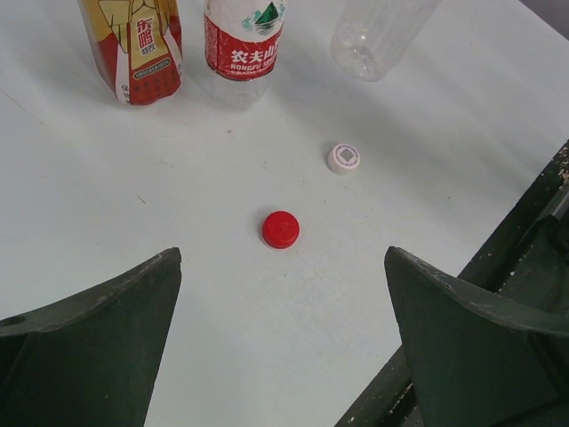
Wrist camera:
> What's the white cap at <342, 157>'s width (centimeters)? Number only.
3.1
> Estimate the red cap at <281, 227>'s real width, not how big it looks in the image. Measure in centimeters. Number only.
3.1
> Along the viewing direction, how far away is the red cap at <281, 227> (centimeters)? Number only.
29.5
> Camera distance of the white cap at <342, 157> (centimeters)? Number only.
33.6
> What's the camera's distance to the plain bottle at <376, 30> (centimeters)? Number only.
43.5
